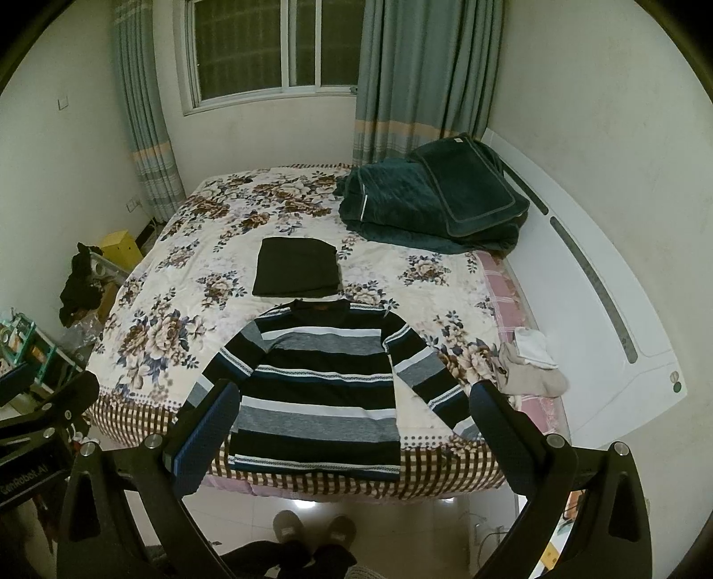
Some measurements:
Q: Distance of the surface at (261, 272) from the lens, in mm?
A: Around 904 mm.
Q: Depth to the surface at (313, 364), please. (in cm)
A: 74.3 cm, roughly.
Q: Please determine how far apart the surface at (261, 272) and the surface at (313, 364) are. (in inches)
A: I'd say 15.1 in.
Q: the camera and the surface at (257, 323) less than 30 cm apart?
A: No.
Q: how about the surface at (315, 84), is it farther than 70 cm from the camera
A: Yes.
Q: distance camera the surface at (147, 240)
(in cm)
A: Close to 184.3 cm.
